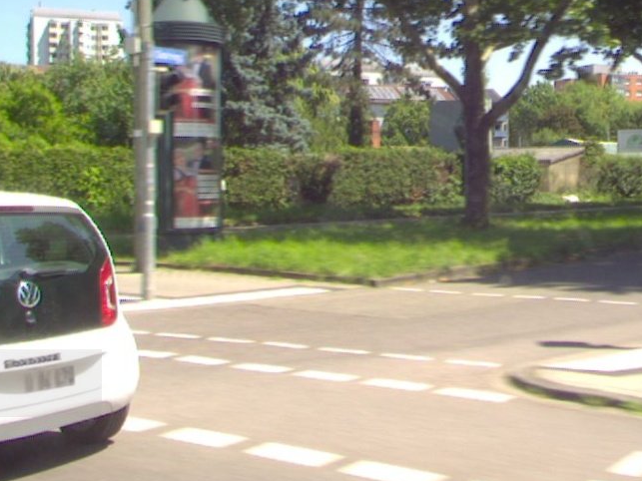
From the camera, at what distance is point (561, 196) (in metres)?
55.2

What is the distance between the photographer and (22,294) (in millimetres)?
4925

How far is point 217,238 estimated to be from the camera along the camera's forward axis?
764 inches

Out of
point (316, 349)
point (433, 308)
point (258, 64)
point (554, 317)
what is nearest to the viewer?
point (316, 349)

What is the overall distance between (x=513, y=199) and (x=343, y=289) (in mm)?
38404

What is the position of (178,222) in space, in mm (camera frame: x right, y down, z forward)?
(-2670, -349, 19172)

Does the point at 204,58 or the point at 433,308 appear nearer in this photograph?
the point at 433,308

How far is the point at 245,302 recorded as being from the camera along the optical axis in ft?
44.8

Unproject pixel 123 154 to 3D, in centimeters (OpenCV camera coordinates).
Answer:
(-712, -305, 3672)

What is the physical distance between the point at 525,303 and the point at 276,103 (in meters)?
32.8

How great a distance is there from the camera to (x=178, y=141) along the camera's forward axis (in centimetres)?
1910

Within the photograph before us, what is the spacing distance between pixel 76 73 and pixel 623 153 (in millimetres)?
40397

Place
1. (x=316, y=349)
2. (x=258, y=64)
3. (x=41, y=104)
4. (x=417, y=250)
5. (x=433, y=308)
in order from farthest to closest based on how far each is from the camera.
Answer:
(x=258, y=64)
(x=41, y=104)
(x=417, y=250)
(x=433, y=308)
(x=316, y=349)

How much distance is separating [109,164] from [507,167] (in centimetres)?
2343

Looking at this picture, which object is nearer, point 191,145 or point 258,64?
point 191,145

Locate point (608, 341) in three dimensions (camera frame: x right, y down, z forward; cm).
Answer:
(289, 99, 966)

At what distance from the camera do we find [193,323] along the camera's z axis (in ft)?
37.7

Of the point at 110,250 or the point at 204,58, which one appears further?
the point at 204,58

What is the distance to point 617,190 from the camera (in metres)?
59.0

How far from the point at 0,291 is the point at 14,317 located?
0.15 m

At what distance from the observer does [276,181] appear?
41.5m

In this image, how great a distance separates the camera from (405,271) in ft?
52.7

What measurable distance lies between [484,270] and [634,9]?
2078 centimetres
